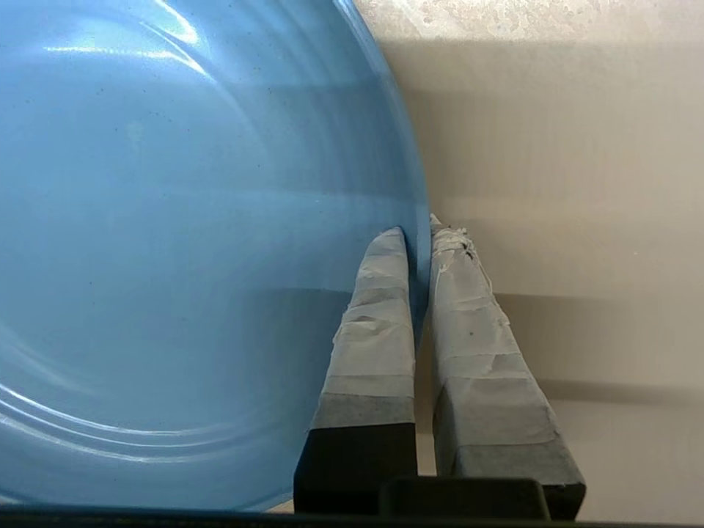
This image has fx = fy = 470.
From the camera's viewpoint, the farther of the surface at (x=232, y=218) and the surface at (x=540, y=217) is the surface at (x=232, y=218).
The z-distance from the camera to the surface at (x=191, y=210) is 167 mm.
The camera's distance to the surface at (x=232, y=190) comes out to 166 mm.
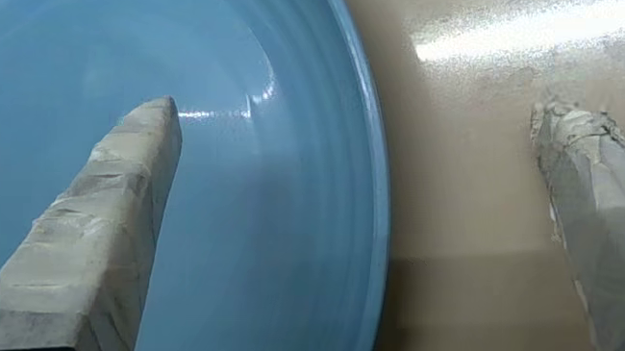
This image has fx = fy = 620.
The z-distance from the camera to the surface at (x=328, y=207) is 144 mm.
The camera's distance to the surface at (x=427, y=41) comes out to 140 mm.
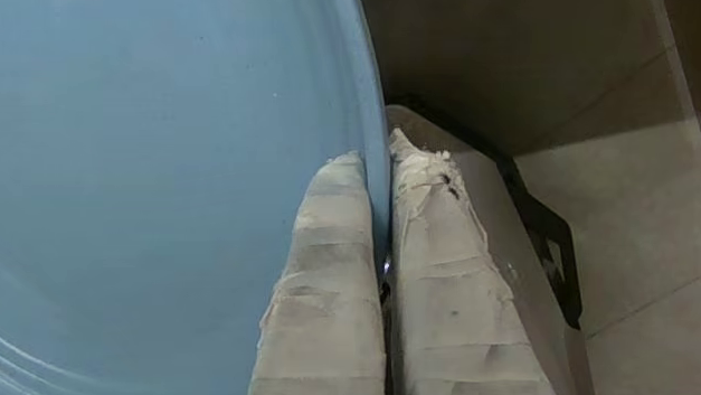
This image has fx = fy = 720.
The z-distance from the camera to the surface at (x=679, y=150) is 1117 mm.
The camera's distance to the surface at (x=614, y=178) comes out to 1153 mm.
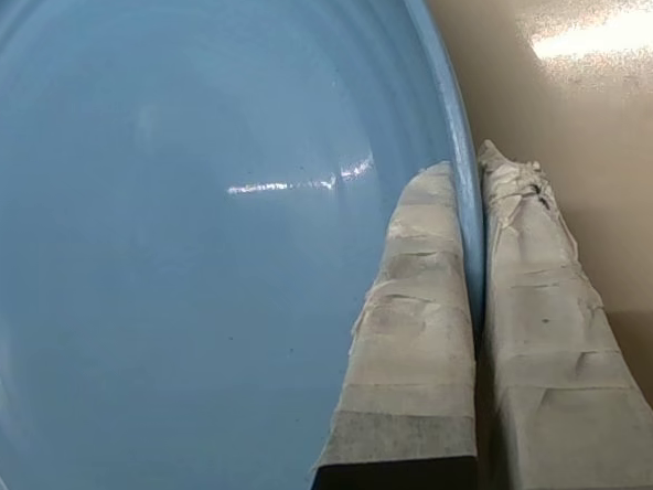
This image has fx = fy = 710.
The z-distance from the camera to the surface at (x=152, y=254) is 200 mm.
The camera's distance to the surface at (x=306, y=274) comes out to 179 mm.
